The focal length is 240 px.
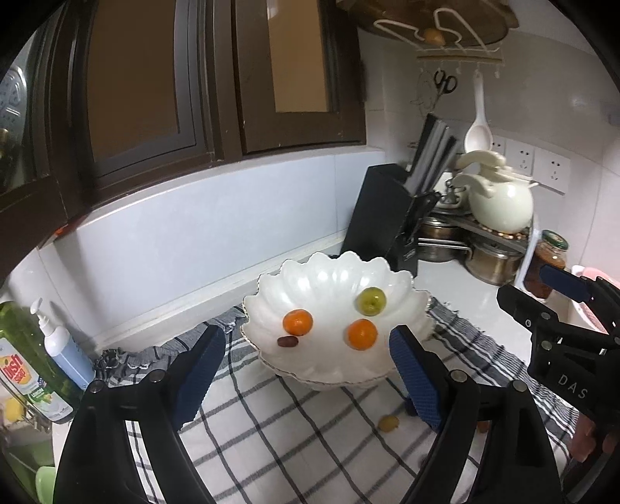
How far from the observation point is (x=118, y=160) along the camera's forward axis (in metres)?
0.328

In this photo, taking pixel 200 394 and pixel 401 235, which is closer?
pixel 200 394

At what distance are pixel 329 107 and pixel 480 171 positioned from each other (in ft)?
1.266

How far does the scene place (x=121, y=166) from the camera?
0.337 meters

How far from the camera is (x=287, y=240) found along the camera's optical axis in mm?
487

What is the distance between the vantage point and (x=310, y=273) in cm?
45.1

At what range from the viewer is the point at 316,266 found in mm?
456

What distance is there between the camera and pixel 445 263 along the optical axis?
0.527 m

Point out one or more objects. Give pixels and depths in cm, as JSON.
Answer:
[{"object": "dark red date", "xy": [286, 341], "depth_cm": 34.4}, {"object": "green plum", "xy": [371, 301], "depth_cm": 37.4}, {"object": "white scalloped bowl", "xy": [333, 271], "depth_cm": 45.6}]

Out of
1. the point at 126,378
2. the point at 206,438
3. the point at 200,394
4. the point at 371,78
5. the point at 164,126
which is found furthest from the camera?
the point at 371,78

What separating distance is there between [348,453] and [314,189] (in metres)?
0.457

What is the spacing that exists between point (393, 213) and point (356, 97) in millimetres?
376

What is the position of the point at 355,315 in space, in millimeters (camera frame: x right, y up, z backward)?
(83, -88, -400)

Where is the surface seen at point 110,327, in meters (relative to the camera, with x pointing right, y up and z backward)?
(-0.355, -0.114, -0.309)

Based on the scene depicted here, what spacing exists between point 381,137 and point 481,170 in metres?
0.288

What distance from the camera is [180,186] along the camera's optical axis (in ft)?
1.037

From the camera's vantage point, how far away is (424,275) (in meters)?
0.493

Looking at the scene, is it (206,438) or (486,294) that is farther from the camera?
(486,294)
